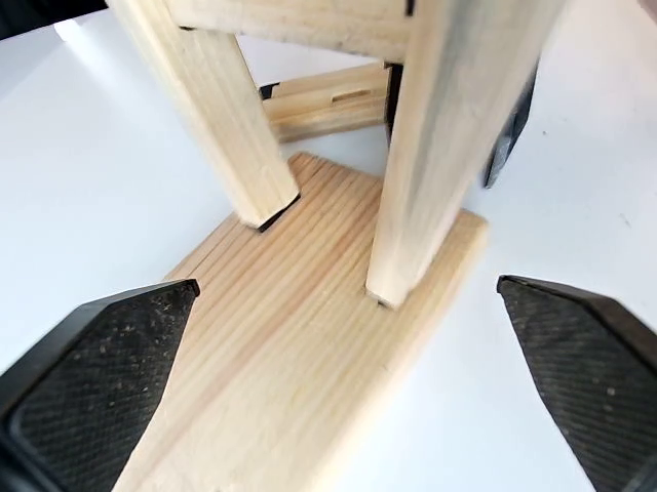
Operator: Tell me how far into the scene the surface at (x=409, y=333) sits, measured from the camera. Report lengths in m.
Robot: Roughly 0.142 m.
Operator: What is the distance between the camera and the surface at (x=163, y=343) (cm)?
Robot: Roughly 8.1 cm.
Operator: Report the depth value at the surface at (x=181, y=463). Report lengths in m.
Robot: Roughly 0.135 m.
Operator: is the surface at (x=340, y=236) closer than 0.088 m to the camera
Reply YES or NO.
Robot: NO.
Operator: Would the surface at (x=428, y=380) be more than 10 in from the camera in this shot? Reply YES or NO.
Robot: NO.
